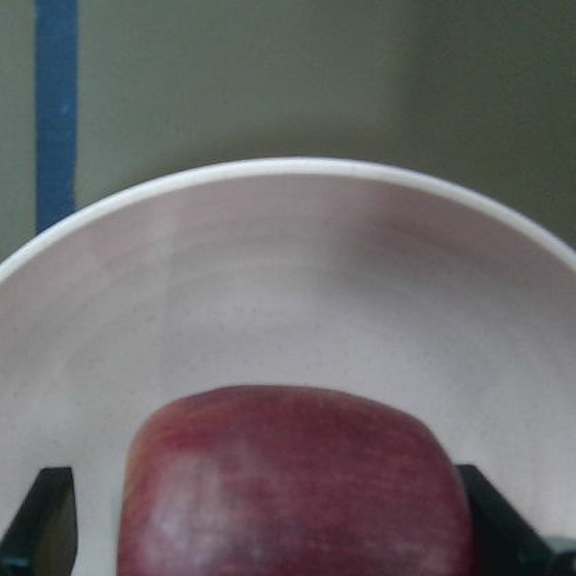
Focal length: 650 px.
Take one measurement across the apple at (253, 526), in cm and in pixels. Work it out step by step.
True size ≈ 6.3 cm
Edge pixels: (120, 526), (470, 526)
Size in pixels = 470 - 120 = 350 px
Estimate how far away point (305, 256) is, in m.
0.155
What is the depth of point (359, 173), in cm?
13.6
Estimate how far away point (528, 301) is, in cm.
15.0
